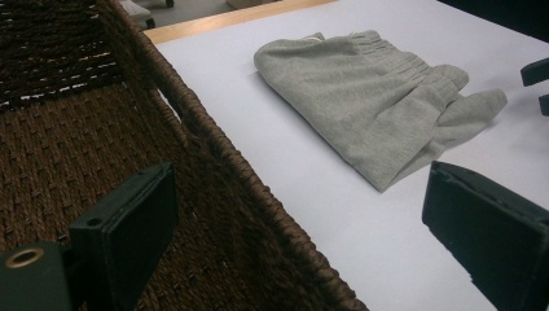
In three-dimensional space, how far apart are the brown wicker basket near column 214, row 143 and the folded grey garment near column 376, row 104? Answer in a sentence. The folded grey garment near column 376, row 104 lies at a distance from the brown wicker basket near column 214, row 143 of about 23.3 cm.
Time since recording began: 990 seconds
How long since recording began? 990 seconds
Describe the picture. Open dark gripper fingers are above a brown wicker basket and a folded grey garment on a white tabletop.
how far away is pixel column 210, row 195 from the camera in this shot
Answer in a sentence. The distance from the camera to pixel column 210, row 195 is 16.5 cm.
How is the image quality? Somewhat dim and slightly grainy
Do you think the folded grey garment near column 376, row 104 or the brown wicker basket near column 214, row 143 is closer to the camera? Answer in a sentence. Between the folded grey garment near column 376, row 104 and the brown wicker basket near column 214, row 143, the one more in the foreground is the brown wicker basket.
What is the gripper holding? Nothing
